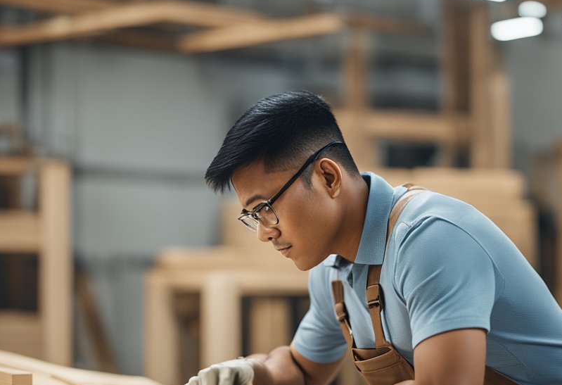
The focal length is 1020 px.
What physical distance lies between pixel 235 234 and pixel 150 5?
1.97m

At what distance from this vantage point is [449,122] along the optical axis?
851cm

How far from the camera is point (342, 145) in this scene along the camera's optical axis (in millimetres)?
2353

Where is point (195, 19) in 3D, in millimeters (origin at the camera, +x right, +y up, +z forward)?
(-582, 1185, 7051)

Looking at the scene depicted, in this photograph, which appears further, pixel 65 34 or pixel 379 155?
pixel 379 155

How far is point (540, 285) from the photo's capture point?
2.18 metres

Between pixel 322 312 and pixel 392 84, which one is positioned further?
pixel 392 84

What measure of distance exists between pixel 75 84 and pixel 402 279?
6225 millimetres

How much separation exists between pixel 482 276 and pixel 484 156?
6557mm

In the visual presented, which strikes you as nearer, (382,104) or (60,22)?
(60,22)

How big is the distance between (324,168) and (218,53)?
6540mm

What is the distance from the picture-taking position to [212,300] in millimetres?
6351

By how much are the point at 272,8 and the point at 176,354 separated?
2.92 m

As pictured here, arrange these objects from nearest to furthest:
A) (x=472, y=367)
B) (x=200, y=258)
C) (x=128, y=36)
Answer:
(x=472, y=367), (x=200, y=258), (x=128, y=36)

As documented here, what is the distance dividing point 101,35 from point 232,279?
2700 millimetres

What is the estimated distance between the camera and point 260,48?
8.81 metres

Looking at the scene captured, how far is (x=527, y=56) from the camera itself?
9.46 meters

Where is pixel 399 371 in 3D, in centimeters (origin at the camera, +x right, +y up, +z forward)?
(26, -39, 221)

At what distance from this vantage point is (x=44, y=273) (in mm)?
6884

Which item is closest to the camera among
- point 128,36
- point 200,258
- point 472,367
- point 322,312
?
point 472,367

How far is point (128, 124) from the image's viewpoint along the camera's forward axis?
826cm

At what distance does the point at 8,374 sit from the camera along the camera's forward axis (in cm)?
221

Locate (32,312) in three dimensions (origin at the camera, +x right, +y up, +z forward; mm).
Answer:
(-1780, -856, 7348)
